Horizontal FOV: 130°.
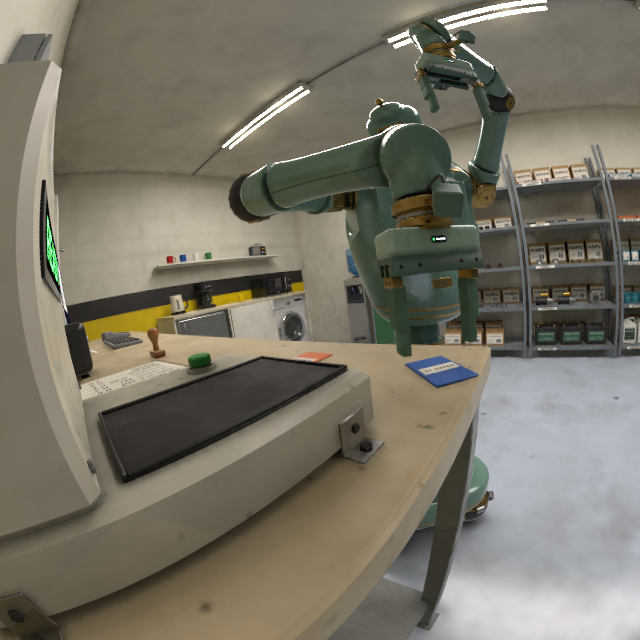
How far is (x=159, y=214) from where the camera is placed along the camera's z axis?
2815 millimetres

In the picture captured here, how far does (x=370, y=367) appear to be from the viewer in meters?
0.36

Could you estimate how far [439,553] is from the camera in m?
0.38

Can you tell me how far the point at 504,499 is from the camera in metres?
0.86

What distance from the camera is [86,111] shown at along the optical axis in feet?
4.00

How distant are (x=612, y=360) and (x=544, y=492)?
1998 mm

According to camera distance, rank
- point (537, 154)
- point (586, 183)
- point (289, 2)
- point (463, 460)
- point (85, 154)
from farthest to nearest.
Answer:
point (537, 154) → point (85, 154) → point (586, 183) → point (289, 2) → point (463, 460)

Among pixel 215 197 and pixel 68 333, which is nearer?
pixel 68 333

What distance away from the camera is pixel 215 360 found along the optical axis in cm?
30.3

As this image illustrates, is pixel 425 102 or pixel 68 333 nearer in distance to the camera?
pixel 68 333

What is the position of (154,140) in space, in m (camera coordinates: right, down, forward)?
(-1.638, -1.777, 2.058)

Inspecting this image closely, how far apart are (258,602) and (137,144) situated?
3225mm

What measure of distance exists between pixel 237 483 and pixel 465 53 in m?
0.78

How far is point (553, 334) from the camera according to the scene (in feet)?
6.99

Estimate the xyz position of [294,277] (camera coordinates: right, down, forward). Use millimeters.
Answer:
(-413, -688, 4519)

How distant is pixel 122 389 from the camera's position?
0.22m

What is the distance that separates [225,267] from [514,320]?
3.65 metres

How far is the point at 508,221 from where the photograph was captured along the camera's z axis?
240.1 centimetres

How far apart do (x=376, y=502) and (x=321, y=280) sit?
4347 mm

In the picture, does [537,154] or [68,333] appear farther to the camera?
[537,154]

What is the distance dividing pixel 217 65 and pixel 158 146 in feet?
4.18

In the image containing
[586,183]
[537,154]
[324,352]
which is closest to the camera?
[324,352]

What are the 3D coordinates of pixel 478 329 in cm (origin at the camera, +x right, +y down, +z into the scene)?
(173.8, 10.4, 276.0)
